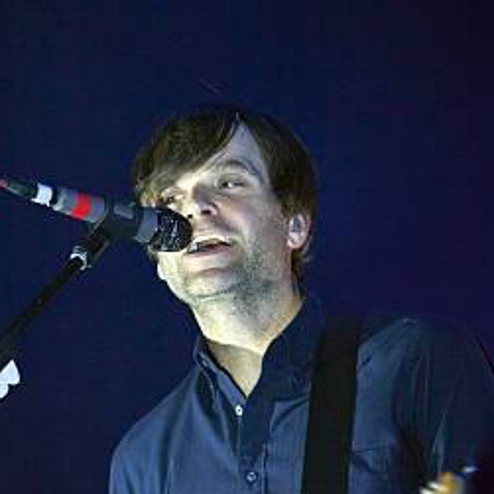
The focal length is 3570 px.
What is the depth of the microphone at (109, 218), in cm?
384.3
